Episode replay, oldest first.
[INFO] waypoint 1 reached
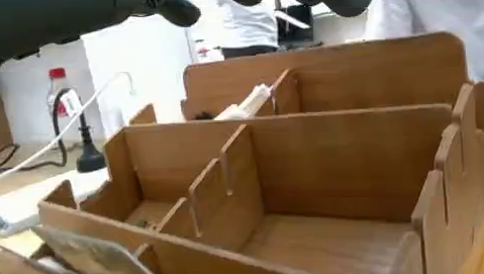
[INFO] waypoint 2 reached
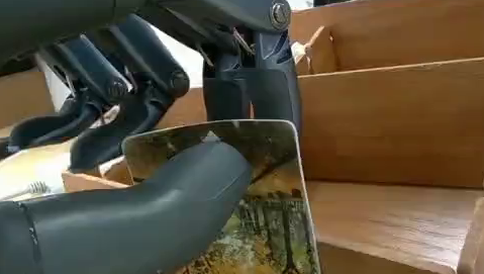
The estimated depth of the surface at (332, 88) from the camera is 18.9 cm.
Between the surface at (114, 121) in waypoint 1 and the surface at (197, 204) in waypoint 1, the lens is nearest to the surface at (197, 204) in waypoint 1.
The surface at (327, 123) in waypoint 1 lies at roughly 19.3 cm from the camera.
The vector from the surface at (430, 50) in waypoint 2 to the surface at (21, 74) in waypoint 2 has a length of 79.9 cm.
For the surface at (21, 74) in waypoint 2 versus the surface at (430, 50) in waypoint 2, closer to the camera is the surface at (430, 50) in waypoint 2.
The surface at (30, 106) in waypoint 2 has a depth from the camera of 82.3 cm.
